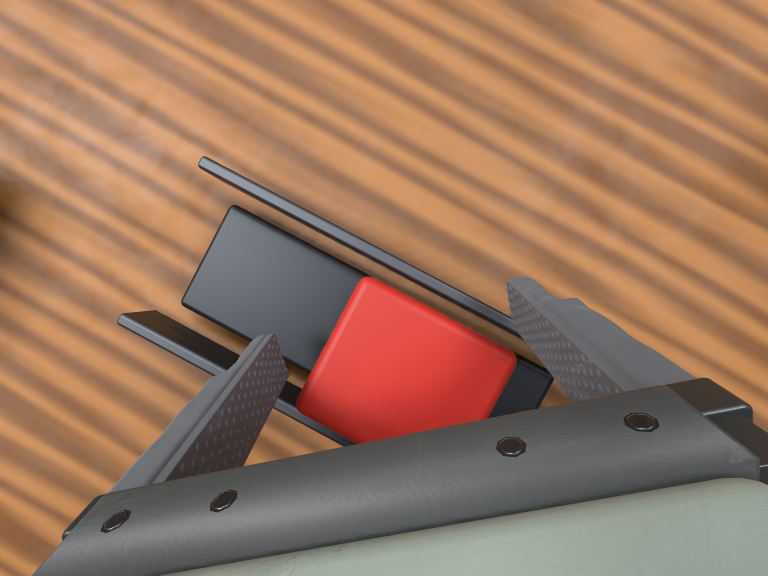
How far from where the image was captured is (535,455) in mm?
61

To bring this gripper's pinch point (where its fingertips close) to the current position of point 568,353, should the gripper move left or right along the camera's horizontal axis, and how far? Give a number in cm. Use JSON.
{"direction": "right", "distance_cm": 5.1}

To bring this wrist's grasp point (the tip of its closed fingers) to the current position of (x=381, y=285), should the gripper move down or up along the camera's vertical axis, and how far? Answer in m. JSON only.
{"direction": "up", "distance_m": 0.021}

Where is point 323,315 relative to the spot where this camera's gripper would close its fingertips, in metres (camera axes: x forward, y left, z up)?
(0.045, 0.040, 0.004)

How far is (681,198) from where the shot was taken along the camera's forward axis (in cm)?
24.8

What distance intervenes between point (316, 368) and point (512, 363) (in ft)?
0.284

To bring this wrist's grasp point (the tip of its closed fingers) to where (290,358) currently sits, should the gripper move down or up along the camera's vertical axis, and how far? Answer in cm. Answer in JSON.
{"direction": "down", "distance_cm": 2.2}

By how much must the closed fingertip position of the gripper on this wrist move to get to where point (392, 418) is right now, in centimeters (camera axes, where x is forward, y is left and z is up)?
(-1.4, 0.1, -3.8)

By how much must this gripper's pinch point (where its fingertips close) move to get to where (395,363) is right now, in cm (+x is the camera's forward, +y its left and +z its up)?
(-1.4, -0.1, -1.3)

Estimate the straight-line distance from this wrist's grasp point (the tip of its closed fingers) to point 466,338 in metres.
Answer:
0.035

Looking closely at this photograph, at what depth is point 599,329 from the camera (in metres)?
0.113

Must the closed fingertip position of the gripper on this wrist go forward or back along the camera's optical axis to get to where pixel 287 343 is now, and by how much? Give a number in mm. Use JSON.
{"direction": "forward", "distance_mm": 46}

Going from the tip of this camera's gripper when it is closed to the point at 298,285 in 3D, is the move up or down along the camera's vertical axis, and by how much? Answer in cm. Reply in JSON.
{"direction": "up", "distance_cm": 2.1}

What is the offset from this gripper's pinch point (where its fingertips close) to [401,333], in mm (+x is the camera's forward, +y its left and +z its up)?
(-14, -3, 0)

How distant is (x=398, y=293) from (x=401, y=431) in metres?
0.061

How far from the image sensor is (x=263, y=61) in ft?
0.835

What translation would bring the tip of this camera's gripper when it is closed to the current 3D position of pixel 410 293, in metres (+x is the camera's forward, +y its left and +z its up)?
(0.068, -0.013, 0.016)

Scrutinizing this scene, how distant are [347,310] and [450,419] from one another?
0.066 metres

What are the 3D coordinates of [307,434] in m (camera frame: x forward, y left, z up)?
(0.255, 0.051, -0.097)

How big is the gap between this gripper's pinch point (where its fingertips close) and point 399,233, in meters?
0.088
